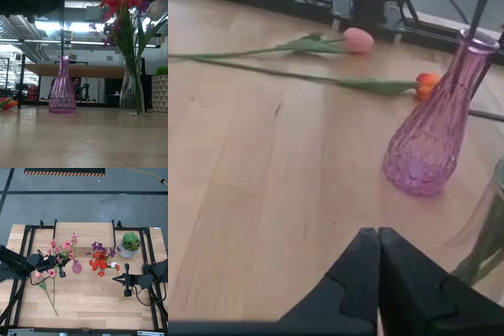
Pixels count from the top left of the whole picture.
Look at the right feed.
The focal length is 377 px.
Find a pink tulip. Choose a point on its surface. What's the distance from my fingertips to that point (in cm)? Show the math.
Where the fingertips would meet: at (378, 252), depth: about 10.9 cm
Pink tulip: at (359, 39), depth: about 54.1 cm
Ahead = object depth - fingertip depth = 54.1 - 10.9 = 43.2 cm
Right of the fingertips: about 1.4 cm
Down from the fingertips: about -23.3 cm
Straight-line distance = sqrt(ahead^2 + right^2 + down^2) = sqrt(43.2^2 + 1.4^2 + (-23.3)^2) = 49.1 cm
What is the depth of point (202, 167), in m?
0.318
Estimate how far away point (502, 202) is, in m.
0.163
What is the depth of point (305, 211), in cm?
31.1
